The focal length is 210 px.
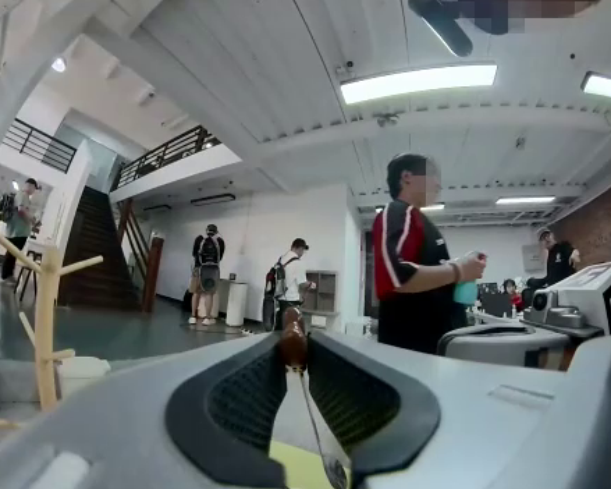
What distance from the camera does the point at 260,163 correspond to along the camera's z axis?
2.986 metres

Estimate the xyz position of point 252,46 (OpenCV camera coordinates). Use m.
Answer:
(-0.464, -1.778, 1.404)

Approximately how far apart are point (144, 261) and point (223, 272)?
1647 mm

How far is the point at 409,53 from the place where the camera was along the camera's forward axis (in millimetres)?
1345

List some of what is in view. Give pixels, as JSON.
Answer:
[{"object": "small metal spoon", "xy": [316, 428]}]

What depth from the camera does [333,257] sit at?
3.530 meters

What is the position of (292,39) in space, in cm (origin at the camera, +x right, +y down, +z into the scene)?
(-9.2, -176.1, 134.5)

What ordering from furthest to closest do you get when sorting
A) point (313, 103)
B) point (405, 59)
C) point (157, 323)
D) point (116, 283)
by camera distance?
point (116, 283) > point (157, 323) > point (313, 103) > point (405, 59)

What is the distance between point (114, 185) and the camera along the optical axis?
548.7 cm

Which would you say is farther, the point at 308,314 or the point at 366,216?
the point at 366,216

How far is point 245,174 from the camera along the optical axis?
3.771 m

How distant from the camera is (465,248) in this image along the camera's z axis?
4.934 m

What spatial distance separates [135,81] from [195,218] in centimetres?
527.1

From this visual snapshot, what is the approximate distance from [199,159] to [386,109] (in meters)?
3.096

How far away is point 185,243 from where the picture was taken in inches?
187.44

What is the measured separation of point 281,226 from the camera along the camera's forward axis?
13.035 feet

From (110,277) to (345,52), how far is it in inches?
197.16

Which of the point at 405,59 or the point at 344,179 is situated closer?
the point at 405,59
